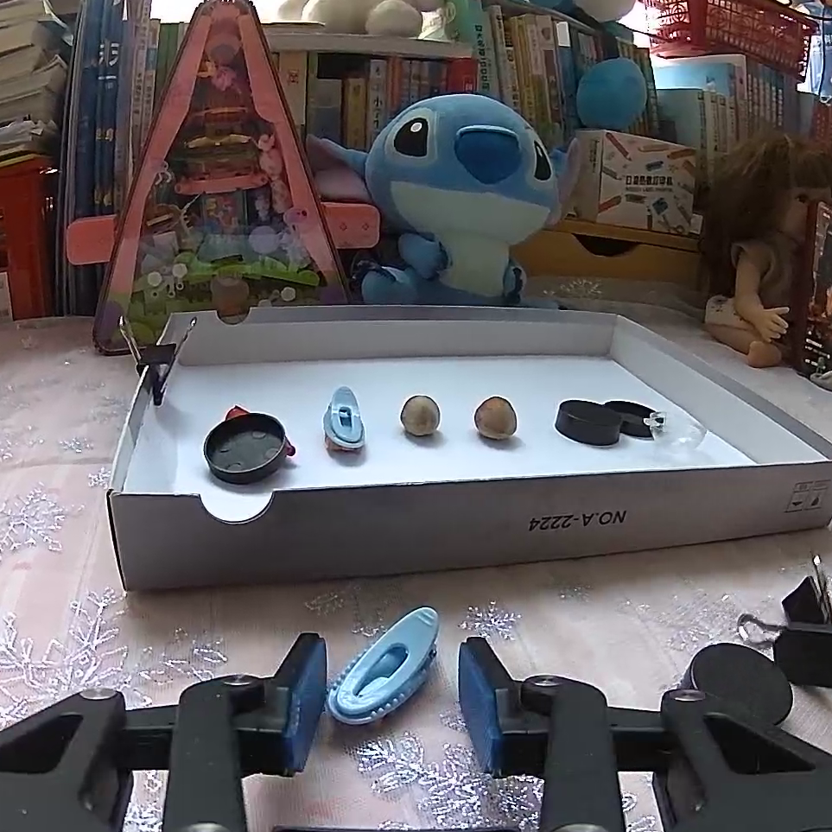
[request] Is the width of the light blue clip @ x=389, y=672 larger than 30 mm?
[A] No
[B] Yes
[reply] [A] No
[request] left or right: which way does the light blue clip go to reach the black round lid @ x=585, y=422?
[A] right
[B] left
[reply] [A] right
[request] Where the light blue clip @ x=389, y=672 currently is, that's where the red crate @ x=695, y=13 should go; what's the move in the camera's left/right, up/down and forward/back directions?
[A] 335 mm left; 586 mm down; 346 mm back
[B] 335 mm right; 586 mm down; 346 mm back
[C] 335 mm left; 586 mm up; 346 mm back
[D] 335 mm right; 586 mm up; 346 mm back
[reply] [A] 335 mm left; 586 mm down; 346 mm back
[request] When the black round lid is moved over to the red crate @ x=695, y=13, does it end up farther from the camera or closer to it?
[A] farther
[B] closer
[reply] [A] farther
